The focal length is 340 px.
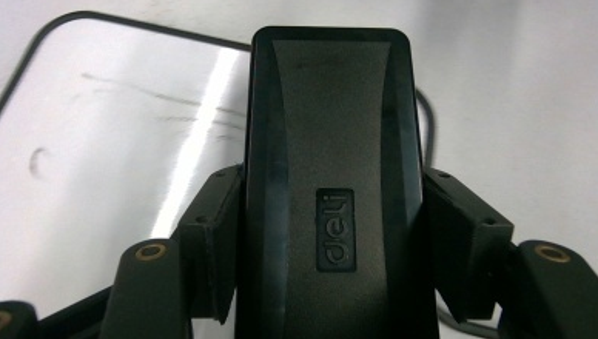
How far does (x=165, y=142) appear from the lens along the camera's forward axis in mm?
122

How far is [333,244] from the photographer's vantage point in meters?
0.08

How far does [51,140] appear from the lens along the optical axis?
0.12 m

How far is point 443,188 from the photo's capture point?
0.08m

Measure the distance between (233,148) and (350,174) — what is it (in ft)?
0.18

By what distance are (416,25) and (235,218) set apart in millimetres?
118

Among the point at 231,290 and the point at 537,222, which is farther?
the point at 537,222

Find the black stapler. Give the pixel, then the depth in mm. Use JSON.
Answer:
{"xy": [330, 176], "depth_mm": 81}

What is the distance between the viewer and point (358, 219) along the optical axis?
0.08 meters

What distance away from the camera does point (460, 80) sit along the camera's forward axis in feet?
0.44

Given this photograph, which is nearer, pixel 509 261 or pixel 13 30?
pixel 509 261

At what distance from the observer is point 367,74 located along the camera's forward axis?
0.09m

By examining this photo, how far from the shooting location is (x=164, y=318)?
0.149 ft

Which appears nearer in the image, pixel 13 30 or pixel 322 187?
pixel 322 187

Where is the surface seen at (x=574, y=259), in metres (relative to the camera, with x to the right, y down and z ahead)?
(0.049, 0.016, 0.059)

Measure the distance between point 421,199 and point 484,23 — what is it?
107 mm

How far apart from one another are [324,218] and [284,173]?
1.4 cm

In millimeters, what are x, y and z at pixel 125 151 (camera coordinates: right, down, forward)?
(-63, -6, 121)
